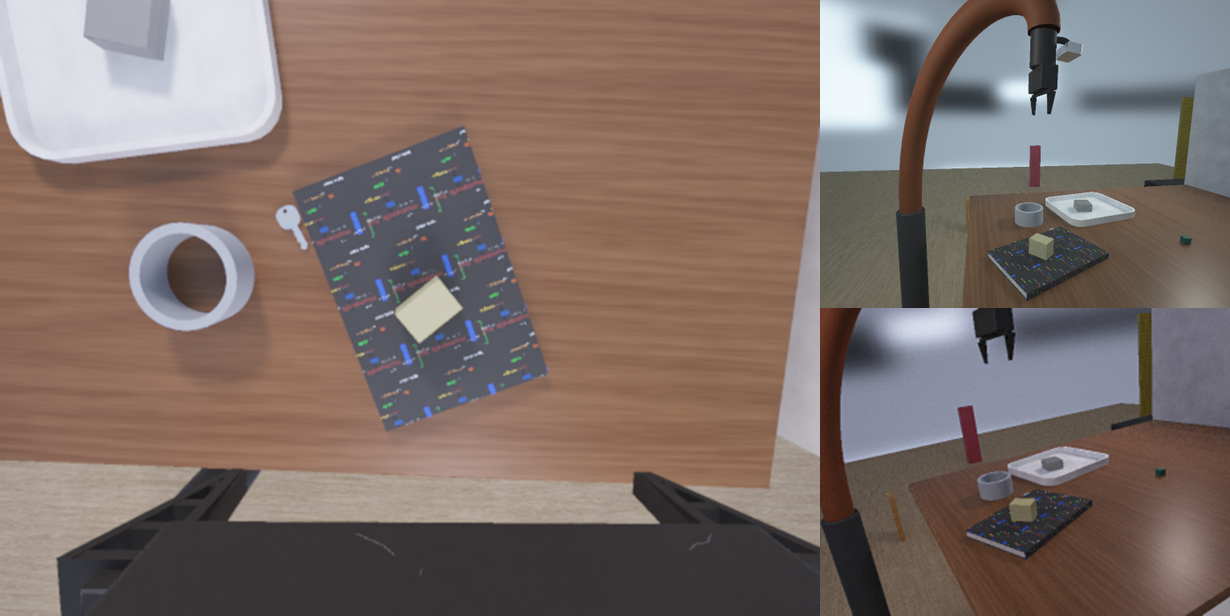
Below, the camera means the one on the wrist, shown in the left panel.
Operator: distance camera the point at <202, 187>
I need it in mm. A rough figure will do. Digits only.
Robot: 457
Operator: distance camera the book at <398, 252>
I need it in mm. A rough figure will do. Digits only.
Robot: 450
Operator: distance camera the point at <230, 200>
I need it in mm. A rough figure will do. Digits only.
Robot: 459
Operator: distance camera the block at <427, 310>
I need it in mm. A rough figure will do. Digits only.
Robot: 418
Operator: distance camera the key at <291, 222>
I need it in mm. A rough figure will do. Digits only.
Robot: 458
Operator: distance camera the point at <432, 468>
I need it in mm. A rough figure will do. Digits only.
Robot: 493
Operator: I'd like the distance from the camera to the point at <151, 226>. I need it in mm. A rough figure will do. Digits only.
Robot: 462
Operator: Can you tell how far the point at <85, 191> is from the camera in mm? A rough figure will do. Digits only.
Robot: 458
